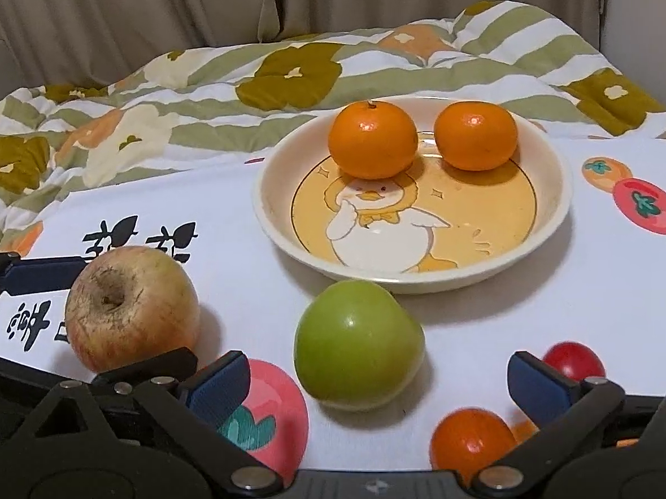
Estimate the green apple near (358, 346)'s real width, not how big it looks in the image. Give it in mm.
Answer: 51mm
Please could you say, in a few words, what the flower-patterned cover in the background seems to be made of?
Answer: Soft fabric
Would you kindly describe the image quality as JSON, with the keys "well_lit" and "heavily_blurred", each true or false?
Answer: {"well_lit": true, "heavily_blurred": false}
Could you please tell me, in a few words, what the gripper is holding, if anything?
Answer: Nothing, it appears
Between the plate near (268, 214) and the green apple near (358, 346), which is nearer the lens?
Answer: the green apple
